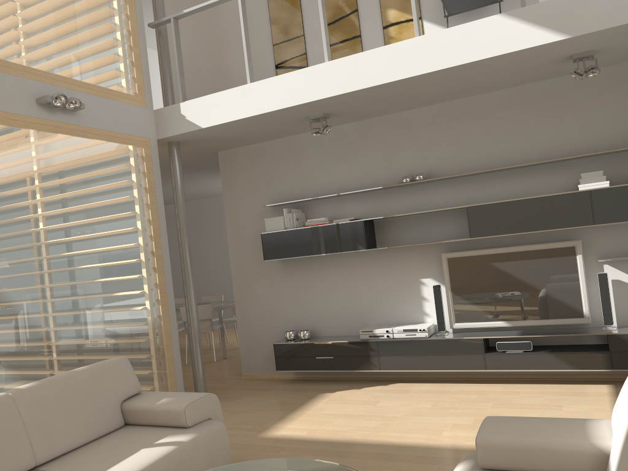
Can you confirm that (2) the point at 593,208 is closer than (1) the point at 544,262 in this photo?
Yes

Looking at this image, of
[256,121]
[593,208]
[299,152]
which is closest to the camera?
[593,208]

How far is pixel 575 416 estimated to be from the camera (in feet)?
13.0

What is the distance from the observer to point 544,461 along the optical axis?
217cm

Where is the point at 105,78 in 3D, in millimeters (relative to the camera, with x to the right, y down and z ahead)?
(-1902, -1428, 4955)

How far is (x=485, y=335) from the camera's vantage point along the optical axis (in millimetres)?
4964

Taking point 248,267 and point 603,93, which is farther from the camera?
point 248,267

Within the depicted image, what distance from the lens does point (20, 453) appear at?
2877mm

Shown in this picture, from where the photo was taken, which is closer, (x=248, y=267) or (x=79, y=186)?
(x=79, y=186)

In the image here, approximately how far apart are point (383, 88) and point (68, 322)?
10.5 feet

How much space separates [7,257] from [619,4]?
4.62m

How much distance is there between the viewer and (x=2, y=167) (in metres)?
3.96

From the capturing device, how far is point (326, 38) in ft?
15.5

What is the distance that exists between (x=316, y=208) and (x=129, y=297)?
84.9 inches

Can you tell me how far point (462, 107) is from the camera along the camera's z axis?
206 inches

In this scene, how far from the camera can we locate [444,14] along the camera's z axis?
200 inches

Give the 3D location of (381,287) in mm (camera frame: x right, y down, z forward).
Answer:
(704, 538, 5646)

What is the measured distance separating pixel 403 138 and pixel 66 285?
3.39m

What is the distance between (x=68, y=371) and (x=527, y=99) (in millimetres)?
4366

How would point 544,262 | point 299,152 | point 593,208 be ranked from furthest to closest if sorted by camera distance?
point 299,152, point 544,262, point 593,208

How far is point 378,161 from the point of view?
5.62m

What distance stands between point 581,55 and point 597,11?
1.60ft

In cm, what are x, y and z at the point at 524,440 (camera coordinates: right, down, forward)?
(86, 84, 222)
